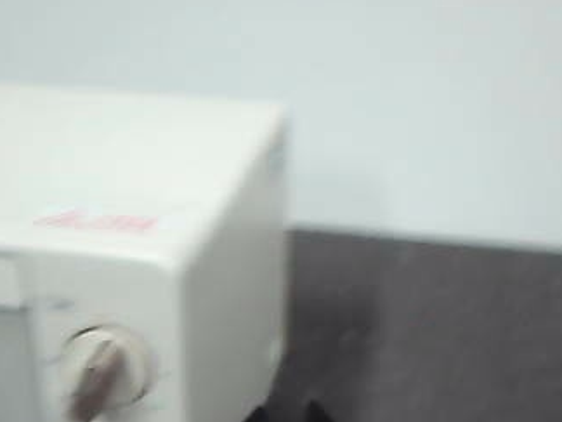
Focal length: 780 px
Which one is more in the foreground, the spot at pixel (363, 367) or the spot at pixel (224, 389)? The spot at pixel (224, 389)
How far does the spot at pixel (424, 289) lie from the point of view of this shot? 68.6 cm
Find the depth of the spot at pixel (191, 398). 32.1 cm
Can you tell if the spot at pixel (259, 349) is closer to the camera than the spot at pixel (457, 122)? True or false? True
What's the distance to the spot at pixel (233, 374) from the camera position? 38.9 cm
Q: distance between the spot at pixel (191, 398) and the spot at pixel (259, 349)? 12.9 cm
